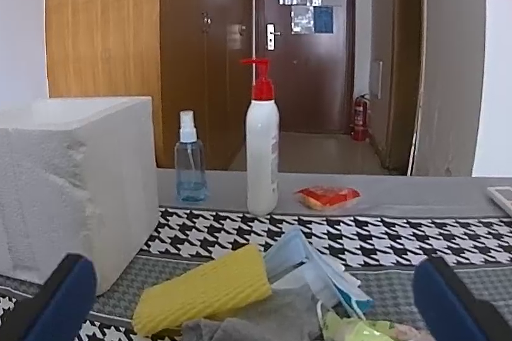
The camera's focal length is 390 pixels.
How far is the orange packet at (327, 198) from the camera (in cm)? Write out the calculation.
Actual span ≈ 8.1 cm
Endpoints: (298, 198), (358, 198)
Span in the image = 358 - 298 = 60 px
Distance = focal length · actual span / span in the image = 390 · 8.1 / 60 = 52.6 cm
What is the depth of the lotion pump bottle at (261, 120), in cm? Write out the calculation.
Actual span ≈ 20.3 cm
Endpoints: (260, 58), (264, 215)
Span in the image = √((264 - 260)² + (215 - 58)²) = 157 px
Distance = focal length · actual span / span in the image = 390 · 20.3 / 157 = 50.4 cm
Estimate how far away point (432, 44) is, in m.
1.849
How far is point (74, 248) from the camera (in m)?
0.304
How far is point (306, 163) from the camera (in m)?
3.084
